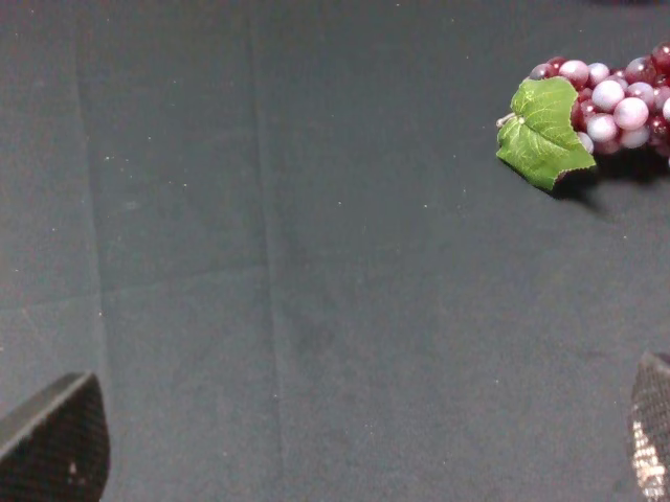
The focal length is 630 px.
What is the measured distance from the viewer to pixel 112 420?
0.333m

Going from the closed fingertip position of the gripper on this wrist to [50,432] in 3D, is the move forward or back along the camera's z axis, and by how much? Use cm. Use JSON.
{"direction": "back", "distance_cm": 1.9}

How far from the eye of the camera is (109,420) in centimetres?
33.3

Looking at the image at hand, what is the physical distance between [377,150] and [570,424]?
20.7cm

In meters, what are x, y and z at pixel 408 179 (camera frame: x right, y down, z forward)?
(0.044, -0.049, 0.415)

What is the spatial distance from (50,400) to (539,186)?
0.354m

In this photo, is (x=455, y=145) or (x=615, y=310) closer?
(x=615, y=310)

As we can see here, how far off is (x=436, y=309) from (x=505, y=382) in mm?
55

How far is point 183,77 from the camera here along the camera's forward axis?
456mm

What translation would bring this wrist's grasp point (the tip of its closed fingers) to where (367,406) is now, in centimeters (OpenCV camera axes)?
(1.1, 5.1, 21.5)

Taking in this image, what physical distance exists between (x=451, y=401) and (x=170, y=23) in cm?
34.6

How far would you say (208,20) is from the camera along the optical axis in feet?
1.596

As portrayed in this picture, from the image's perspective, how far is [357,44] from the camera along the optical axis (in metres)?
0.476

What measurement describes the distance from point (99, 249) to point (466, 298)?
0.724ft

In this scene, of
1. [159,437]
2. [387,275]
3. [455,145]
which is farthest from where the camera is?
[455,145]

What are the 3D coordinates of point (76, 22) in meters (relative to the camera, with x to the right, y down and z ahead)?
(-0.199, -0.175, 0.483)

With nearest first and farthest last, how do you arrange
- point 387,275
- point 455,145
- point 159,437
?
point 159,437 < point 387,275 < point 455,145

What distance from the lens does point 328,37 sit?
48.0 cm

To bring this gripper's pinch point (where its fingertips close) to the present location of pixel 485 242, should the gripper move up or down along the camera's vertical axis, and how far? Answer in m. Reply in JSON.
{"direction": "up", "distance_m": 0.038}

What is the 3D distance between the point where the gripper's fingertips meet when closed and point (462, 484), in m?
0.221

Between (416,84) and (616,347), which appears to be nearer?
(616,347)

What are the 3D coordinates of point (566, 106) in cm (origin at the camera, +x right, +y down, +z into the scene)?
(12.9, -8.5, 36.6)

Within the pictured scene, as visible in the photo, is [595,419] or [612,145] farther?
[612,145]

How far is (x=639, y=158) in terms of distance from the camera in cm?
42.1

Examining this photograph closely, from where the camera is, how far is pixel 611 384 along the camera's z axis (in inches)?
13.66

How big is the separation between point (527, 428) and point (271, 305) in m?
0.154

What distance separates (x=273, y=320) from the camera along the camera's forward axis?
36.3 centimetres
